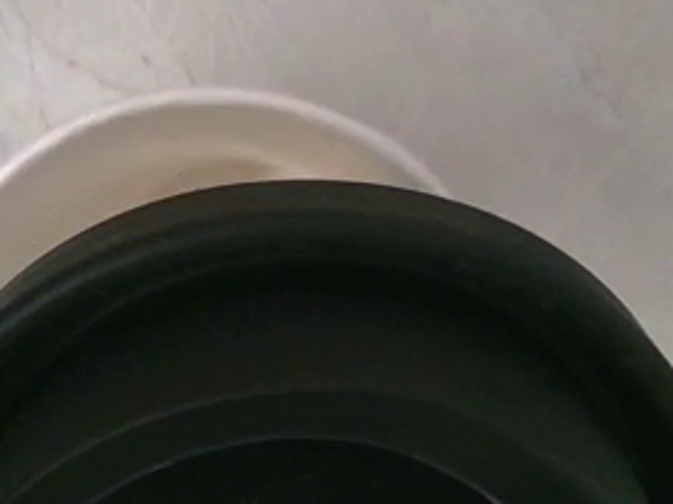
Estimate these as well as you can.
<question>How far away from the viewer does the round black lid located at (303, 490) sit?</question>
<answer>approx. 8.4 cm</answer>
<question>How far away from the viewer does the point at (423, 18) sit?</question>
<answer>approx. 23.7 cm</answer>
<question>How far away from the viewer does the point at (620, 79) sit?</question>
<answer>approx. 24.2 cm</answer>
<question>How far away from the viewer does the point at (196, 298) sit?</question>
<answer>approx. 8.8 cm</answer>
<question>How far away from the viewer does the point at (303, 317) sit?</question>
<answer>approx. 8.4 cm</answer>
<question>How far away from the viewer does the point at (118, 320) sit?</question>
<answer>approx. 8.8 cm</answer>
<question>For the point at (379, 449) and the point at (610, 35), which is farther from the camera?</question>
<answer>the point at (610, 35)</answer>
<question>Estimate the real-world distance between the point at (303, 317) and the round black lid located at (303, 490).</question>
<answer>approx. 1.5 cm</answer>
